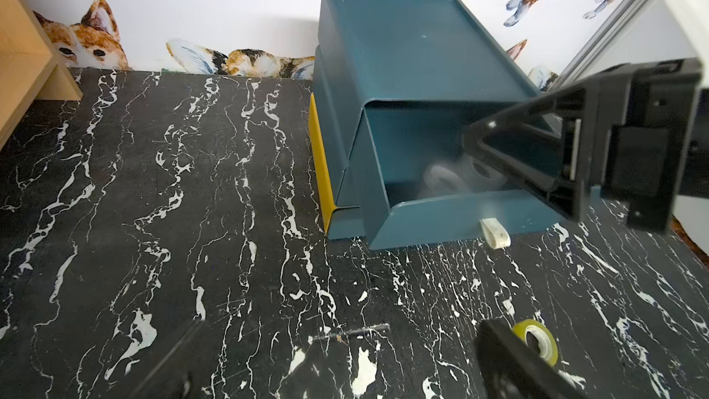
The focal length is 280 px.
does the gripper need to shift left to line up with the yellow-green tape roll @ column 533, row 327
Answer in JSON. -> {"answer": false}
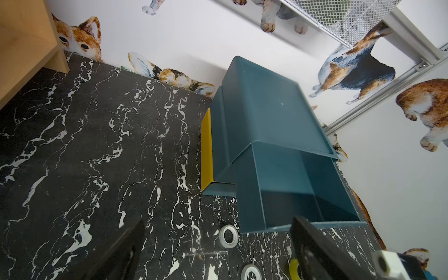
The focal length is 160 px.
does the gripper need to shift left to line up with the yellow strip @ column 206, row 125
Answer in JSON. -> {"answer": true}
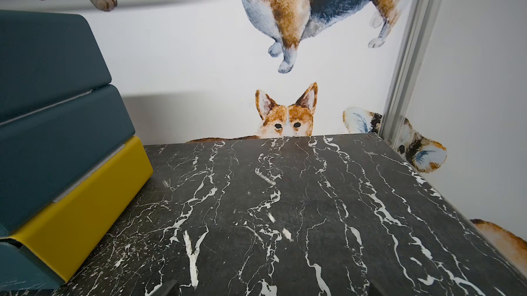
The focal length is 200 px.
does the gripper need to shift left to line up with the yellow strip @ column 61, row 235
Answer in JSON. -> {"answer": true}
